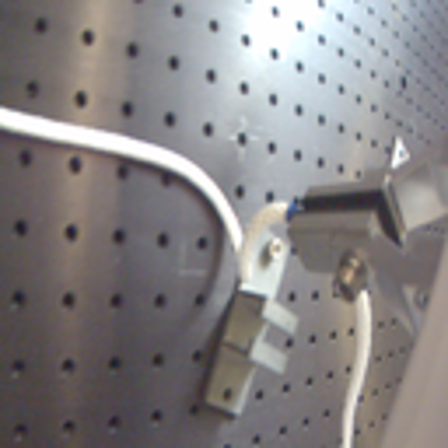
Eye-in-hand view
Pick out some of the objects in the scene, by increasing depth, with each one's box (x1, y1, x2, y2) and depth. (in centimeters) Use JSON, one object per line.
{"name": "white cable", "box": [0, 108, 242, 252], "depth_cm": 14.1}
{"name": "metal bracket", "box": [206, 231, 298, 416], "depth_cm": 19.6}

